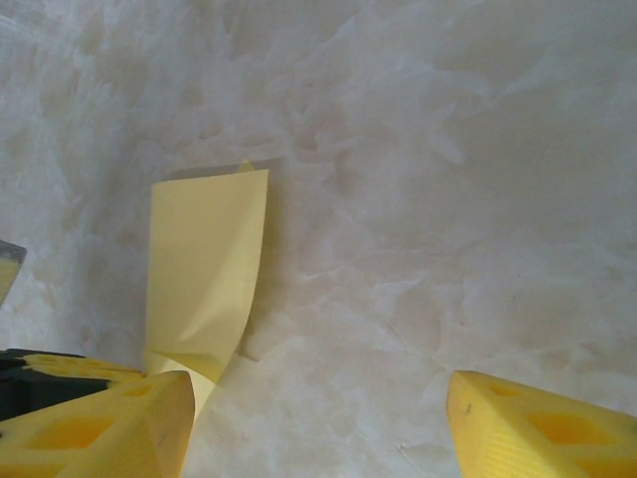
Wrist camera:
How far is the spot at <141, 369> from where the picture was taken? 25.0 cm
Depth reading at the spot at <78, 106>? 32.2 cm
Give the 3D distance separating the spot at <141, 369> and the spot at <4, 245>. 11.5 cm
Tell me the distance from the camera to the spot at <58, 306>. 31.4 cm
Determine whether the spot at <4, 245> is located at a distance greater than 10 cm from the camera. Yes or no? yes
